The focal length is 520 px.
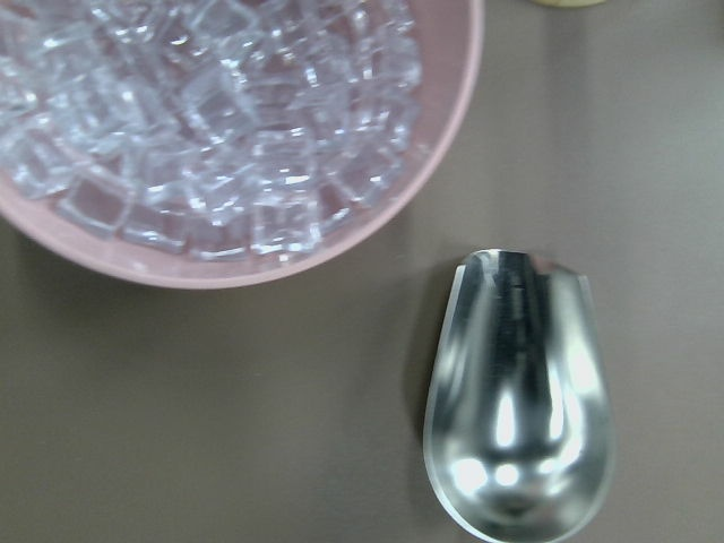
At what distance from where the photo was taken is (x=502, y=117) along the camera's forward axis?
0.303 metres

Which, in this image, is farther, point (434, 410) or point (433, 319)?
point (433, 319)

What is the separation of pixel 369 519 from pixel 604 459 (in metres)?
0.130

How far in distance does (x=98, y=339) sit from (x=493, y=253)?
0.215 m

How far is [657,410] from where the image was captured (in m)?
0.316

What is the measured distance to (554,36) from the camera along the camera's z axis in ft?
1.007

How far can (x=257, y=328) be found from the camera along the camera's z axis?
0.932 feet

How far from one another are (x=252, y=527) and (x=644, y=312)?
0.258 metres

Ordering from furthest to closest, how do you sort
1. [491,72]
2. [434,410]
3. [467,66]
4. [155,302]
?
1. [491,72]
2. [155,302]
3. [434,410]
4. [467,66]

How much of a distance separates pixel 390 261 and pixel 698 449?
8.80 inches

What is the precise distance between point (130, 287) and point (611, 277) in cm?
27.3

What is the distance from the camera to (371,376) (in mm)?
292

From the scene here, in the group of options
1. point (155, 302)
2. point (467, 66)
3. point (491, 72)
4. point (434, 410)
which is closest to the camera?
point (467, 66)

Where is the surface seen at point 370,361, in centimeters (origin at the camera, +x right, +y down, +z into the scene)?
(0.4, 5.1, 29.2)

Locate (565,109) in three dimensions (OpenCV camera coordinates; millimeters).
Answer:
(119, -95, 308)

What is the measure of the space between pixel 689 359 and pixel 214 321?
0.928 ft

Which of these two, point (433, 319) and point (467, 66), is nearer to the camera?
point (467, 66)

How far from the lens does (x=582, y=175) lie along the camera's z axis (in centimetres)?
30.9

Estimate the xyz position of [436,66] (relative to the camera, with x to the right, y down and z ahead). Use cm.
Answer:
(3.2, -9.0, 23.2)

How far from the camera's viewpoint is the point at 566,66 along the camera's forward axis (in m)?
0.308

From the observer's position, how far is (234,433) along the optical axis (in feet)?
0.928

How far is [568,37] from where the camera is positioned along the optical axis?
0.308 meters
